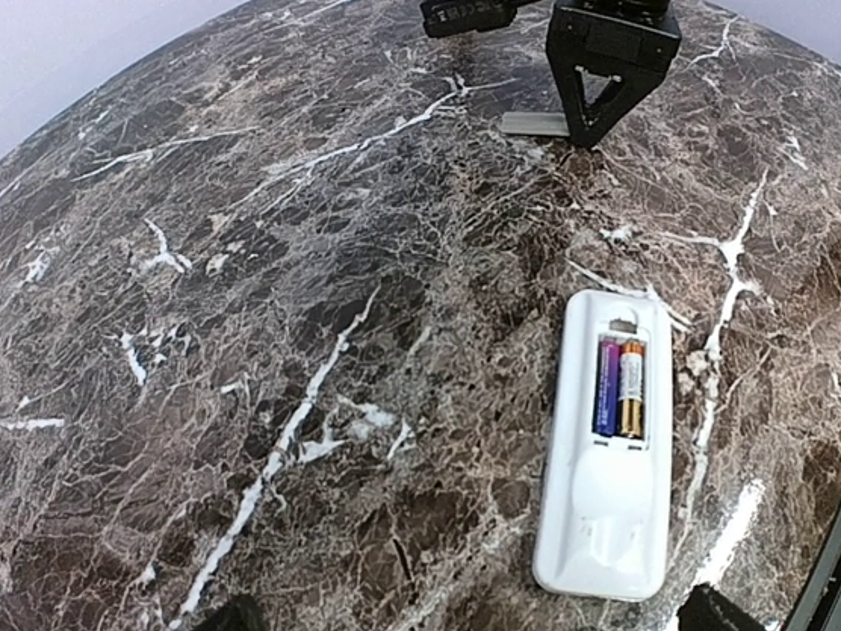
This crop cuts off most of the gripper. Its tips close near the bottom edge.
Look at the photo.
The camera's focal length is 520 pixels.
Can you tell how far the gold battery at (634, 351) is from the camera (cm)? The distance from the camera to the gold battery at (634, 351) is 21.0 cm.
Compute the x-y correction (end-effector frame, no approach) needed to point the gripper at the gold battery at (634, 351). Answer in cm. The alignment correction needed for the gold battery at (634, 351) in the gripper's own frame is 6.9 cm to the right and 0.1 cm up.
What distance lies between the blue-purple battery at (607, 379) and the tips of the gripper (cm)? Distance from the fingertips to the blue-purple battery at (607, 379): 13.1 cm.
